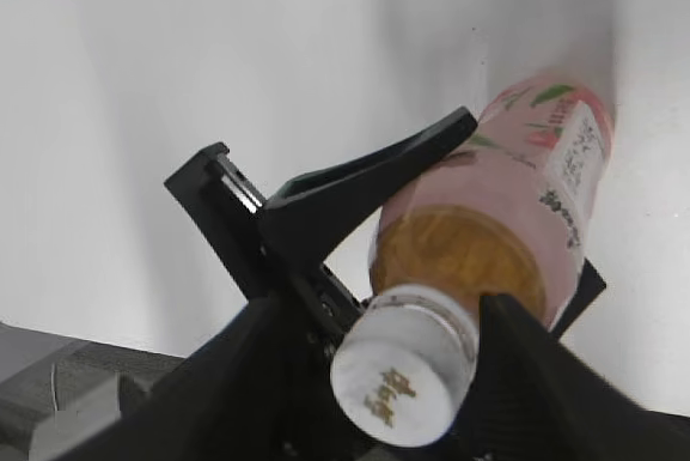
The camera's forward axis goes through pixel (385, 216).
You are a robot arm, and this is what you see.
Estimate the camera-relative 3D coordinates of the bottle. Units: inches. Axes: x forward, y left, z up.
(6.4, -1.1, -0.1)
